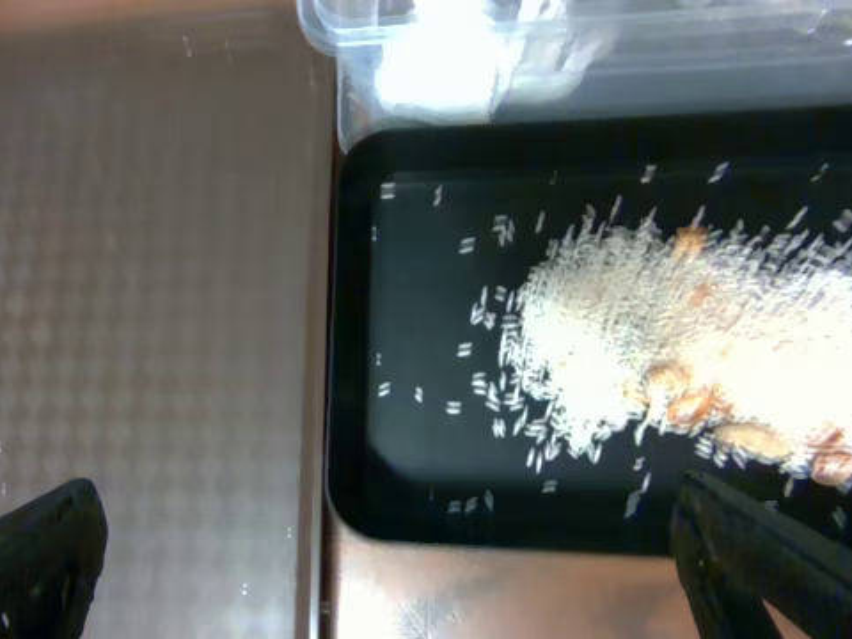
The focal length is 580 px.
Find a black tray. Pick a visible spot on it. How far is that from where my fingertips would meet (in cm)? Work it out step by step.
Where the fingertips would meet: at (375, 528), depth: about 9.5 cm
Black tray: at (419, 458), depth: about 27.7 cm
Forward = object depth - fingertip depth = 27.7 - 9.5 = 18.2 cm
Right of the fingertips: about 2.1 cm
Down from the fingertips: about 3.3 cm
Distance = sqrt(forward^2 + right^2 + down^2) = sqrt(18.2^2 + 2.1^2 + 3.3^2) = 18.6 cm
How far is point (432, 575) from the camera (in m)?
0.269
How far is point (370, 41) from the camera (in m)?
0.215
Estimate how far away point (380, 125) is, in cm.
28.9
